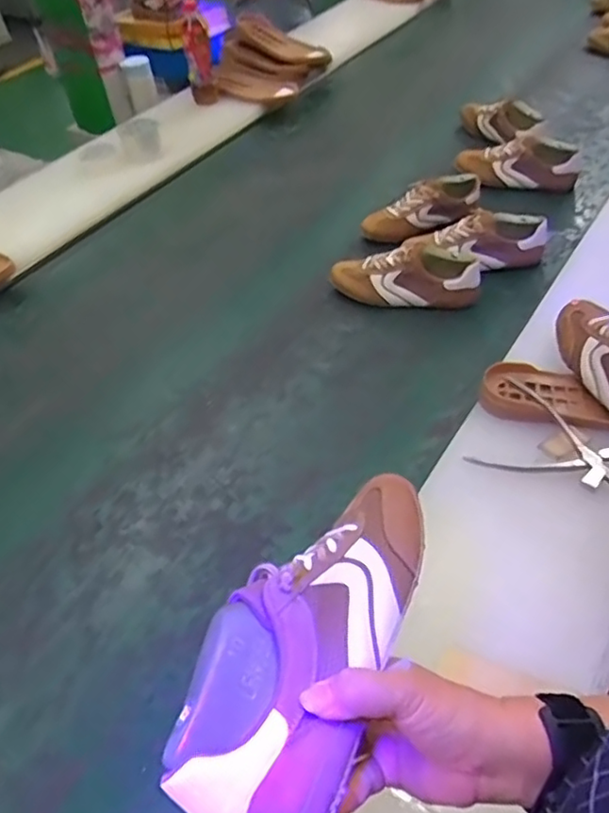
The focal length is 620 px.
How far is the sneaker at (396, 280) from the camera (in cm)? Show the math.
Opposite edges: (330, 272), (480, 277)
Physical size across the view: about 24.8 cm
Apparent size = sqrt((480 - 330)^2 + (277 - 272)^2) = 150 px
Depth = focal length * physical size / apparent size = 620 * 24.8 / 150 = 102.5 cm
